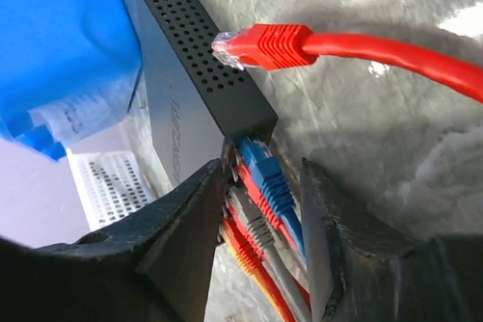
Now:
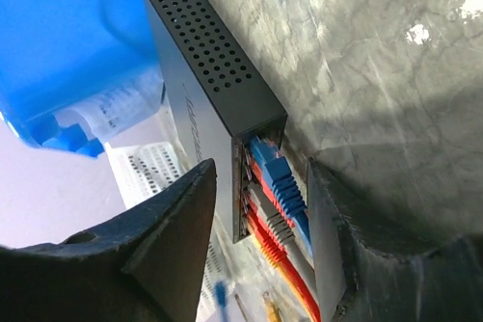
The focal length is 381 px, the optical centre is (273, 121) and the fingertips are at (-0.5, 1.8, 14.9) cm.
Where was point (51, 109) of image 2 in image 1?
[27, 106]
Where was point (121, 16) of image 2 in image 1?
[100, 26]
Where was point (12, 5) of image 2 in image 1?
out of view
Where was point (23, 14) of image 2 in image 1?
[10, 17]
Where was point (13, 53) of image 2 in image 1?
out of view
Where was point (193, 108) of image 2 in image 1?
[178, 110]
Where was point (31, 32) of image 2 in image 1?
[15, 34]
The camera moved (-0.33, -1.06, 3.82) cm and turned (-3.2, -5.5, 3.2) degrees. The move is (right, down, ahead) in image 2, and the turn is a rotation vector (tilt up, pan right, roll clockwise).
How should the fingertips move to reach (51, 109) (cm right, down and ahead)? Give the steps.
In image 1: (27, 106)
Lens distortion: small
Corrected for the turn = (27, 106) rotated by (3.2, 5.5, -3.2) degrees = (74, 98)
Parallax in x = 74 - 51 = 23 px
Pixels from centre = 74 - 273 = -199 px
Depth = (focal length * move right - pixels from centre * move ahead) / parallax = (381 * (-0.33) - (-199) * 3.82) / 23 = (-125.73 - (-760.18)) / 23 = 634.45 / 23 = 27.6 cm
Right of the camera: about -16.3 cm
Down from the camera: about -0.9 cm
From the fingertips = (right, down, depth) - fingertips = (-16.3, -0.9, 27.6) - (-0.5, 1.8, 14.9) = (-15.8, -2.7, 12.7) cm
Would closing now pinch that exact spot? no
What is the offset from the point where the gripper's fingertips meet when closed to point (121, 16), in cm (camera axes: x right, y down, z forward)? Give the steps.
In image 1: (100, 26)
Lens distortion: small, but the shift is too small to rely on once the turn is undone
Depth by eye: about 29.5 cm
Right of the camera = (x - centre x) * depth / focal length = (121 - 273) * 29.5 / 381 = -11.8 cm
Down from the camera = (y - centre y) * depth / focal length = (16 - 121) * 29.5 / 381 = -8.1 cm
From the fingertips = (right, down, depth) - fingertips = (-11.8, -8.1, 29.5) - (-0.5, 1.8, 14.9) = (-11.3, -9.9, 14.6) cm
Would closing now pinch that exact spot? no
